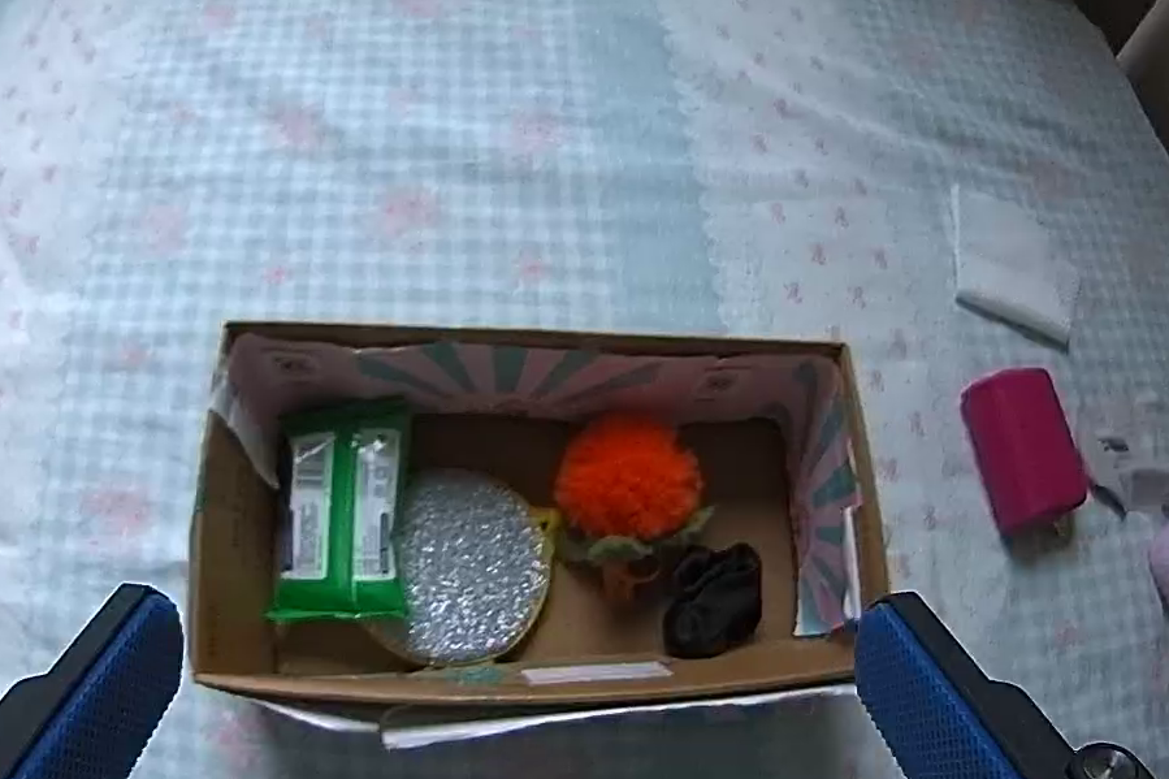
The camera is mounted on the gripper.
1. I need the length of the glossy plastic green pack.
close to 11.2 centimetres
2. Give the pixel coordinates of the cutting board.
This image doesn't seem to have a cutting board in it.
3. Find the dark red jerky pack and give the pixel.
I don't see the dark red jerky pack anywhere in the frame.
